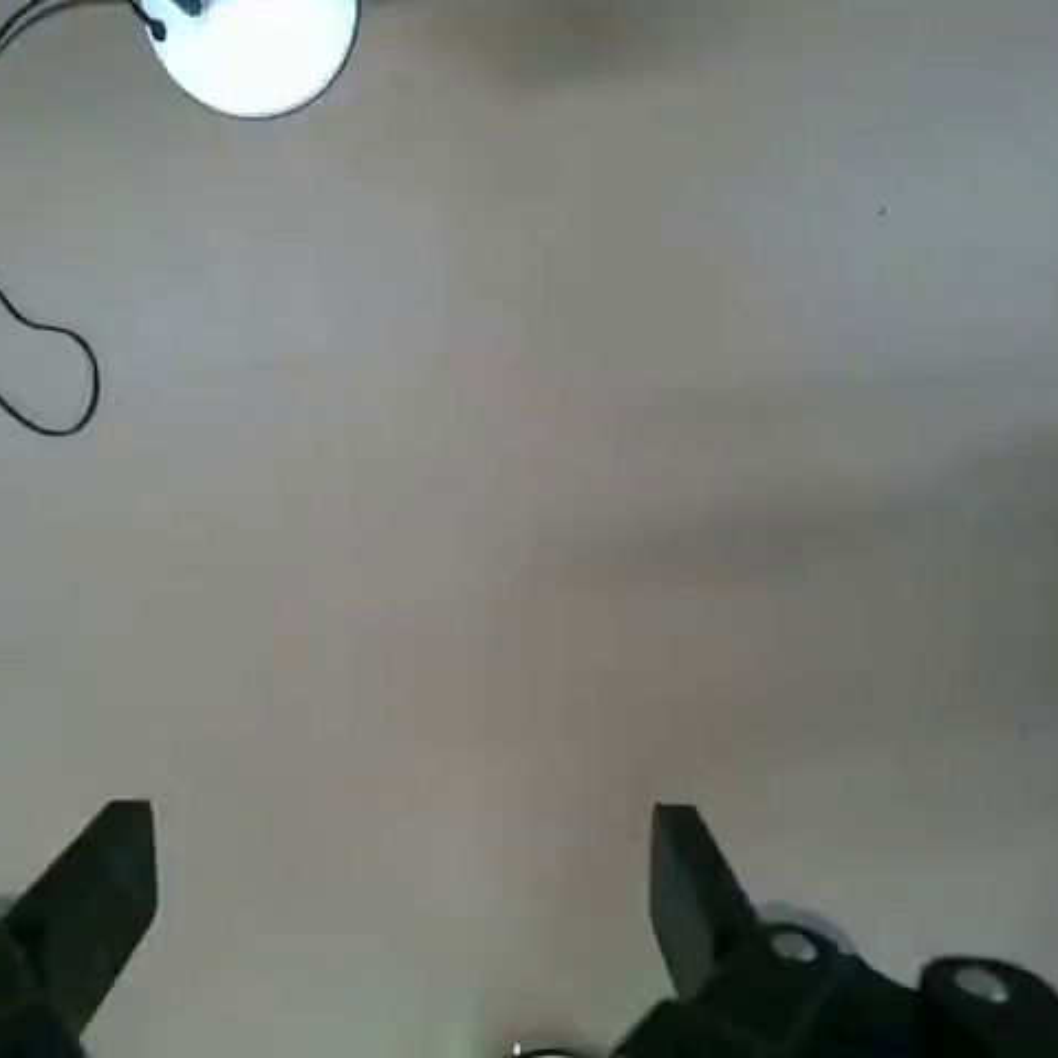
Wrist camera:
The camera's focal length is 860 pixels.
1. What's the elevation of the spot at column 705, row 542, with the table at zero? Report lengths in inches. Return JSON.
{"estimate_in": 0.0}
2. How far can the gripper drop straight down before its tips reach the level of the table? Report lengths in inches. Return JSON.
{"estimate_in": 18.7}
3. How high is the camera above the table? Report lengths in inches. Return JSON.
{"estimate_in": 24.2}
